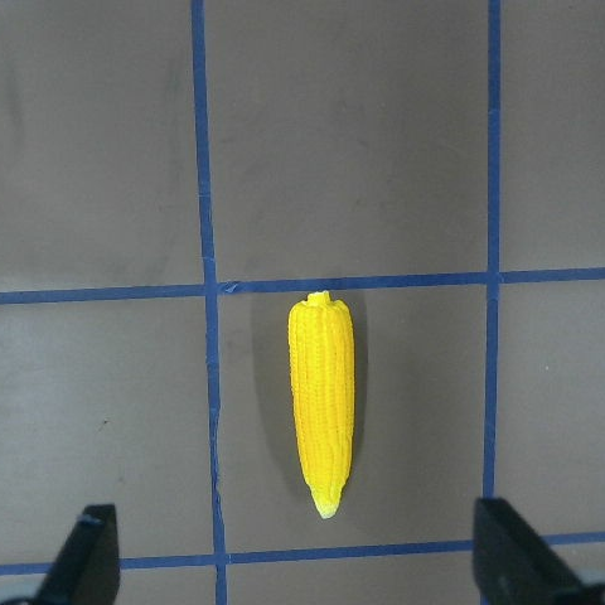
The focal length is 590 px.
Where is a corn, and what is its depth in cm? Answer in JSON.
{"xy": [319, 322], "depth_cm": 44.7}
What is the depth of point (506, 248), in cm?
48.5
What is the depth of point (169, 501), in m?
0.503
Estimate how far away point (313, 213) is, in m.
0.477
